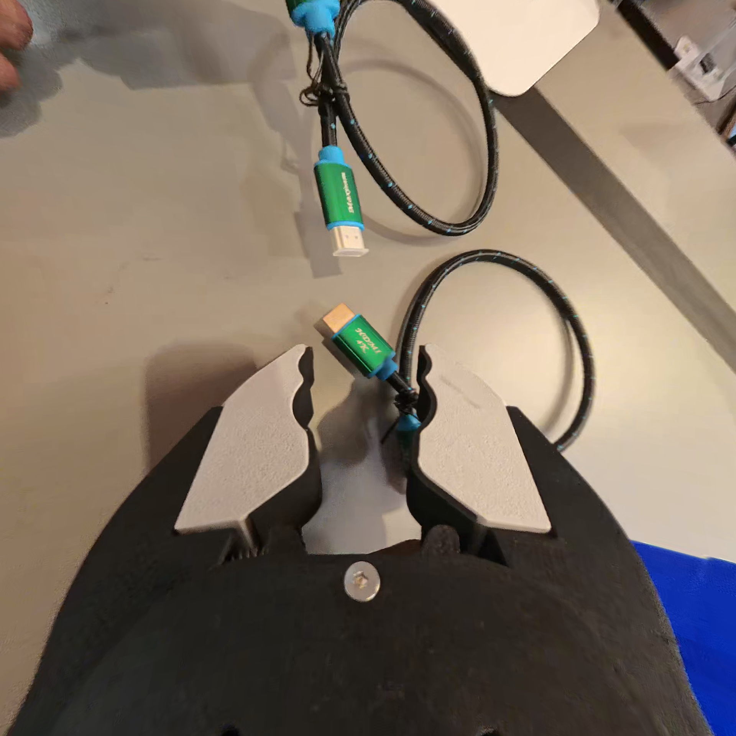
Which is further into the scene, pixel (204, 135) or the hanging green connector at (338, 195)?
pixel (204, 135)
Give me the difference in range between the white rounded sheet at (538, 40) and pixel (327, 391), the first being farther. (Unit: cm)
7.5
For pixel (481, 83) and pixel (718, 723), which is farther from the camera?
pixel (481, 83)
